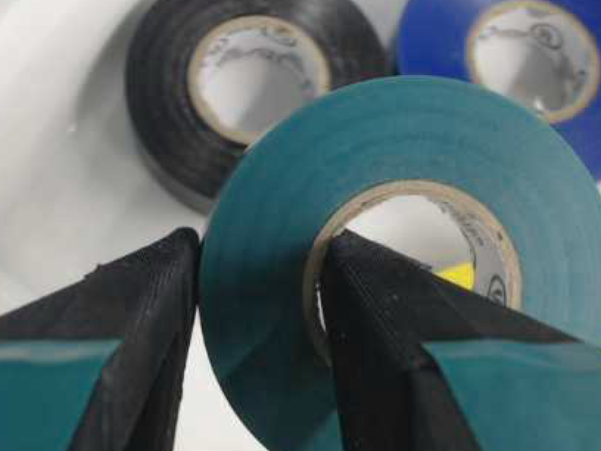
[request] What's the distance from my viewpoint to the surface at (447,103)?
1: 83 millimeters
2: 143 millimeters
[reply] 2
[request] What depth does the camera see the surface at (514,25) at?
1: 267 millimeters
2: 165 millimeters
3: 103 millimeters
[reply] 1
[request] Camera-to-surface at (507,212) range?
1: 143 millimeters
2: 34 millimeters
3: 70 millimeters
4: 293 millimeters
[reply] 1
[request] Give me the depth of the surface at (447,156).
1: 84 millimeters
2: 143 millimeters
3: 28 millimeters
4: 49 millimeters
[reply] 2
[request] Of the surface at (420,61) and the surface at (467,327), which one is farther from the camera?
1: the surface at (467,327)
2: the surface at (420,61)
[reply] 2
[request] The surface at (447,103) from the surface at (467,327), distance?
1: 69 millimeters
2: 35 millimeters
3: 49 millimeters
4: 24 millimeters
[reply] 3
[request] the depth at the surface at (248,258)?
1: 41 millimeters
2: 268 millimeters
3: 77 millimeters
4: 144 millimeters
[reply] 4
[request] How far do you reckon the surface at (514,25) is from the surface at (507,212)?
1: 138 millimeters
2: 76 millimeters
3: 42 millimeters
[reply] 1
